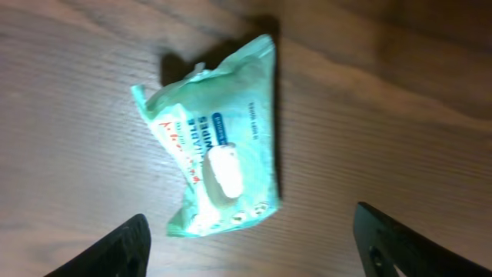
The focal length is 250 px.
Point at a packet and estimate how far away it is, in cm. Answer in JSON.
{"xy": [207, 115], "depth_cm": 12.1}
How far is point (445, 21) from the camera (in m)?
0.132
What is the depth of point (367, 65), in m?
0.143
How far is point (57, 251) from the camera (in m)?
0.231
